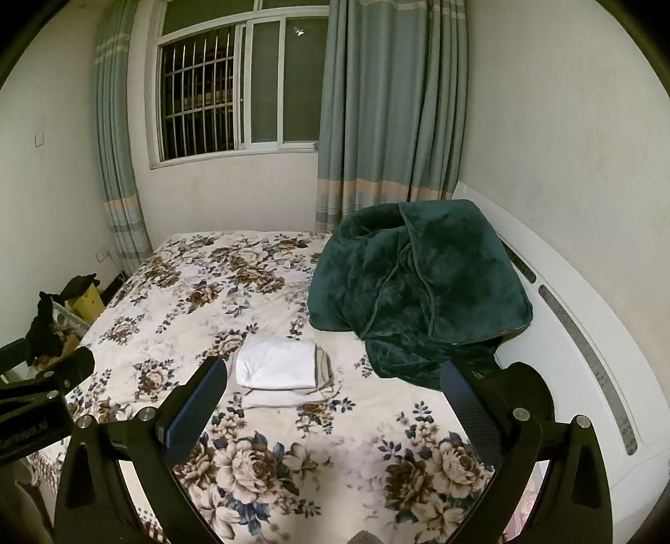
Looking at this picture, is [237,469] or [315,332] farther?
[315,332]

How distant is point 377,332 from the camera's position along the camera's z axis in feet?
3.45

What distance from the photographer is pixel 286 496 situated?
564mm

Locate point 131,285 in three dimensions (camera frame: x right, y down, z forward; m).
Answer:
(-1.215, 0.014, 1.239)

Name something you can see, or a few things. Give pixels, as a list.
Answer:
- white headboard (586, 335)

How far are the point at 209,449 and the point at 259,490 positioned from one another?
21.4cm

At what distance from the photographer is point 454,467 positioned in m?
0.63

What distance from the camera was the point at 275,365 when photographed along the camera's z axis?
0.86 m

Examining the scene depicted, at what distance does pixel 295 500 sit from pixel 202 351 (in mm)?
677

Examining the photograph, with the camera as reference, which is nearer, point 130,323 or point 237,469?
point 237,469

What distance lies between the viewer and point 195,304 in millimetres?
1163

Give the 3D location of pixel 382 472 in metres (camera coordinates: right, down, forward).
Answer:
(0.156, 0.589, 0.640)

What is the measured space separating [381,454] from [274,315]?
73.9cm

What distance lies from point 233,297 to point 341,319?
55.1 centimetres

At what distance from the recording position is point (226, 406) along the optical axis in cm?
78.8

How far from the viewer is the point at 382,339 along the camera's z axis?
1.03m

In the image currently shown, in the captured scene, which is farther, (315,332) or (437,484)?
(315,332)

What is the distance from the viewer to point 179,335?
100.0cm
